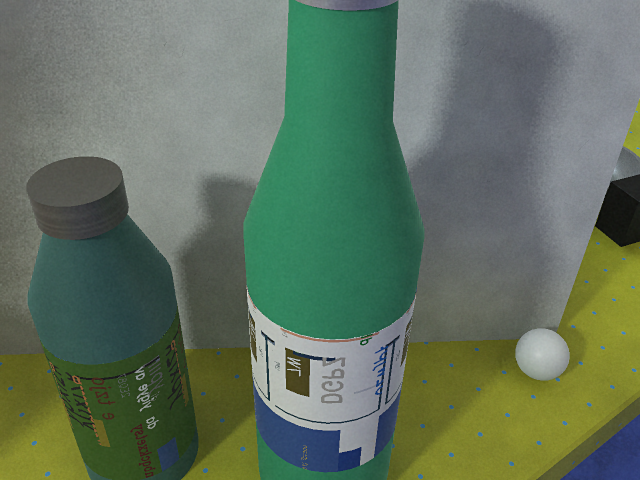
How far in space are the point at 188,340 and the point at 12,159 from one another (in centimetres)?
13.0

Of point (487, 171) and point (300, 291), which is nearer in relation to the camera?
point (300, 291)

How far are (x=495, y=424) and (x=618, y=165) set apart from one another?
0.271 metres

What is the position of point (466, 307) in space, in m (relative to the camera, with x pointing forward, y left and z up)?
(0.346, -0.078, -0.036)

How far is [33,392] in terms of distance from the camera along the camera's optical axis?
0.328m

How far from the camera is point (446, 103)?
0.270 meters

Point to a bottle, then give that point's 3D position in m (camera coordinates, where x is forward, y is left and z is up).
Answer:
[110, 325], at (0.220, 0.071, -0.029)

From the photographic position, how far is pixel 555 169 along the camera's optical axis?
294mm

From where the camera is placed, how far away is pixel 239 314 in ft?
1.113

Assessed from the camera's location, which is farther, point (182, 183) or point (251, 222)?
point (182, 183)

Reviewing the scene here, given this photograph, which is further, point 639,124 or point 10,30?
point 639,124

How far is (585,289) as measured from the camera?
1.306 feet

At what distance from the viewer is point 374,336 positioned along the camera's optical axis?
209 mm

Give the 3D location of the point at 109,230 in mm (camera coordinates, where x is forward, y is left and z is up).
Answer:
(212, 69, 3)

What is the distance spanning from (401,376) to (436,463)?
8.1cm

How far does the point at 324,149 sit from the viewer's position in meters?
0.179

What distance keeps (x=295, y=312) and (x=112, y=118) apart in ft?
0.406

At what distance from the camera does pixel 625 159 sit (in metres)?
0.493
